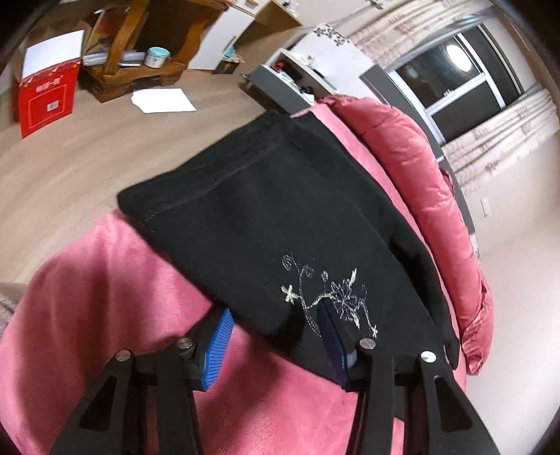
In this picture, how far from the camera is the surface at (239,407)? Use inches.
3.7 in.
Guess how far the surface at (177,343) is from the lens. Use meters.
0.073 m.
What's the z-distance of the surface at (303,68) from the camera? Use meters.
1.155 m.
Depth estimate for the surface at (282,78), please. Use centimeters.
118.1 cm.
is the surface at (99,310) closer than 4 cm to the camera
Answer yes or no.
No.
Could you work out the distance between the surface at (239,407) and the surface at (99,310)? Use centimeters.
9.0 cm.
